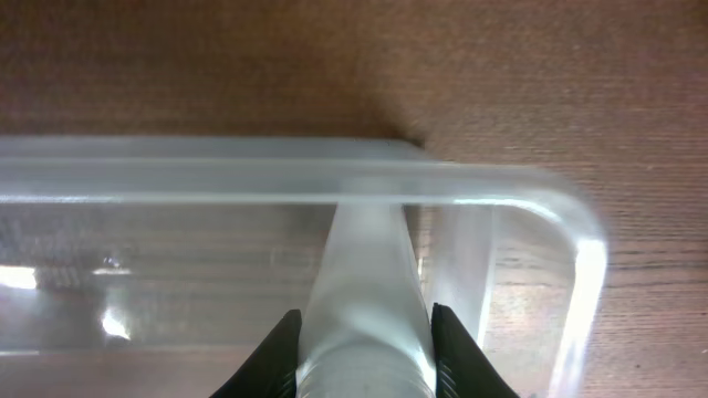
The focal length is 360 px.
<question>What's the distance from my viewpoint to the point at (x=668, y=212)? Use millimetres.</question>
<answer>180 mm</answer>
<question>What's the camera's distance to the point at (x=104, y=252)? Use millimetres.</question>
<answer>173 mm</answer>
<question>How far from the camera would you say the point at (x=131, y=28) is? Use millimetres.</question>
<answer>142 mm</answer>
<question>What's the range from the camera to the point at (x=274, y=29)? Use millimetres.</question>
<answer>144 mm</answer>
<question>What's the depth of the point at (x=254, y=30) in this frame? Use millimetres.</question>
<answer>144 mm</answer>
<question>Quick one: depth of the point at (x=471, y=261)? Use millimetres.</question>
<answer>182 mm</answer>
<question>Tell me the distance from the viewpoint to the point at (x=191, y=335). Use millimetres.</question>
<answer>191 mm</answer>
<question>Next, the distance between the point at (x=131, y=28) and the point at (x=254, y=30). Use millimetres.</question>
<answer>49 mm</answer>
